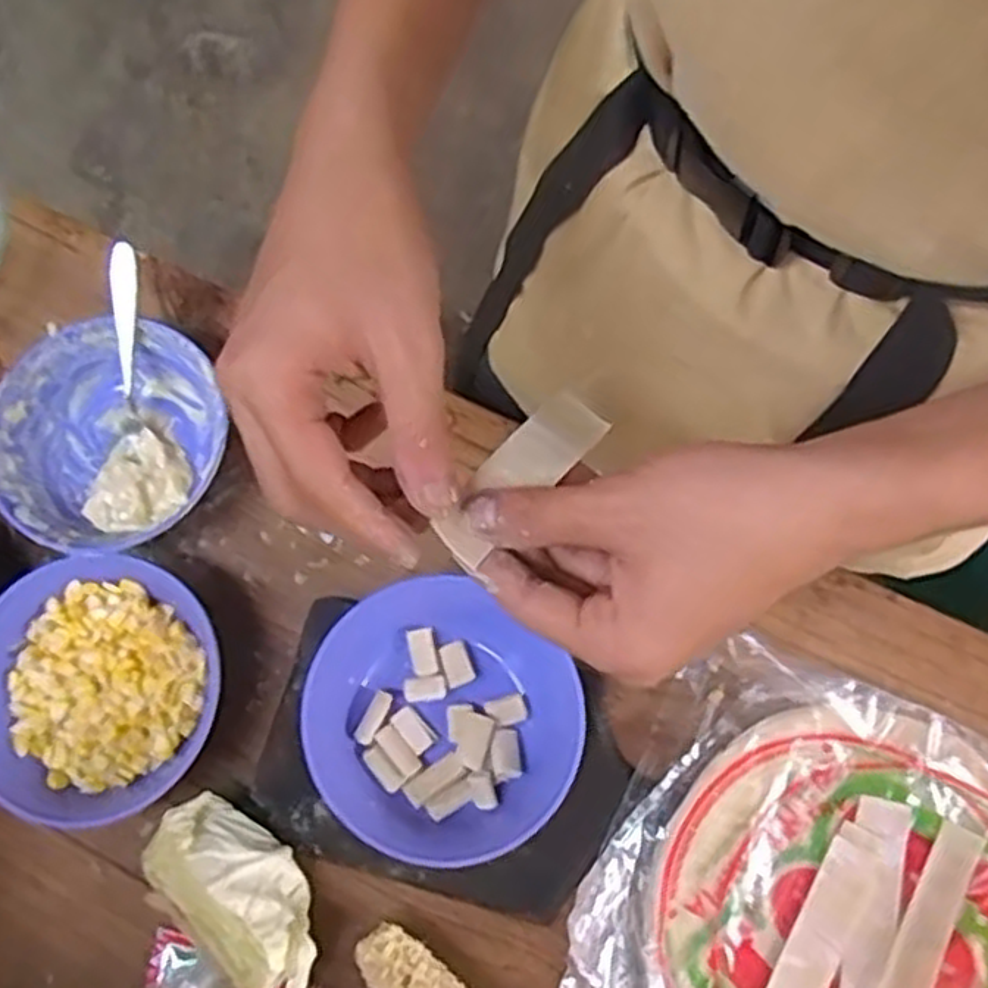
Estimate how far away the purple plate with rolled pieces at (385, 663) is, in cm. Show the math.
Opposite edges: (442, 574), (442, 869)
True size ≈ 16.5 cm
Size in the image = 869 - 574 = 295 px
Focal length ≈ 960 px
Distance = focal length * true size / size in the image = 960 * 16.5 / 295 = 53.7 cm
